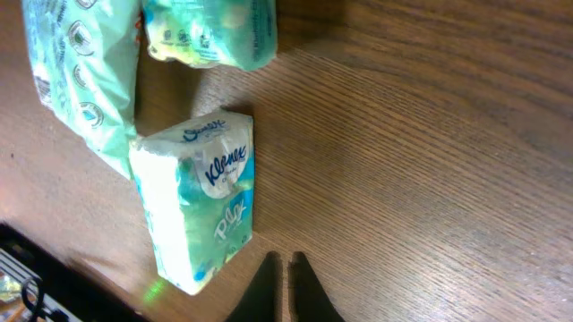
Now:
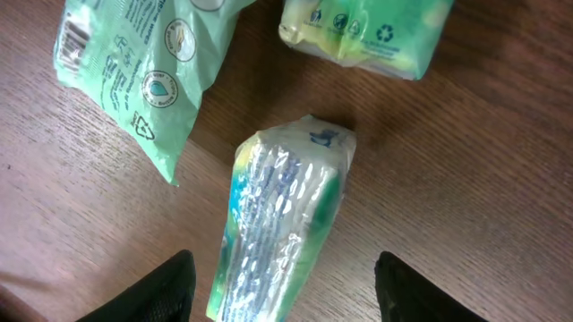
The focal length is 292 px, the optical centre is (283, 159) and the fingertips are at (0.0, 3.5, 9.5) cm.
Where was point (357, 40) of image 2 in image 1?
[194, 50]
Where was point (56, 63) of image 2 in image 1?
[44, 104]
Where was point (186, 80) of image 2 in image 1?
[102, 105]
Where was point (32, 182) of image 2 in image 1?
[75, 187]
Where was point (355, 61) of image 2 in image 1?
[206, 65]
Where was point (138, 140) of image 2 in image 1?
[96, 152]
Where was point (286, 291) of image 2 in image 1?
[189, 252]
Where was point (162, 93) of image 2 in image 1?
[91, 117]
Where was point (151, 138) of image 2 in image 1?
[99, 150]
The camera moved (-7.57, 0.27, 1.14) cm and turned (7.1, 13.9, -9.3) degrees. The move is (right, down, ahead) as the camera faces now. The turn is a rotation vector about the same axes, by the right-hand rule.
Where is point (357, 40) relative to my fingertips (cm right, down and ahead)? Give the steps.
Match in image 1: (194, 50)
Lens distortion: small
With the camera's turn undone = (194, 50) rotated by (-7.1, -13.9, 9.3) degrees = (133, 61)
Disparity in x = 133 - 357 = -224 px
Pixels from centre = 133 - 283 = -150 px
Depth = (focal length * move right - pixels from centre * move ahead) / disparity = (292 * (-7.57) - (-150) * 1.14) / (-224) = (-2210.44 - (-171)) / (-224) = -2039.44 / (-224) = 9.1 cm
Right of the camera = (x - centre x) * depth / focal length = (357 - 283) * 9.1 / 292 = 2.3 cm
Down from the camera = (y - centre y) * depth / focal length = (40 - 159) * 9.1 / 292 = -3.7 cm
Offset = (right, down, depth) - fingertips = (2.3, -3.7, 9.1) - (0.0, 3.5, 9.5) = (2.3, -7.2, -0.4) cm
Between the fingers? no
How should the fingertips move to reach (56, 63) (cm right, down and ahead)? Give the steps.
Match in image 1: (44, 104)
Lens distortion: small
With the camera's turn undone = (44, 104) rotated by (-7.1, -13.9, 9.3) degrees = (-83, 77)
Disparity in x = -83 - 56 = -139 px
Pixels from centre = -83 - 283 = -366 px
Depth = (focal length * move right - pixels from centre * move ahead) / disparity = (292 * (-7.57) - (-366) * 1.14) / (-139) = (-2210.44 - (-417.24)) / (-139) = -1793.2 / (-139) = 12.9 cm
Right of the camera: about -10.2 cm
Down from the camera: about -4.3 cm
Offset = (right, down, depth) - fingertips = (-10.2, -4.3, 12.9) - (0.0, 3.5, 9.5) = (-10.2, -7.8, 3.4) cm
Between the fingers? no
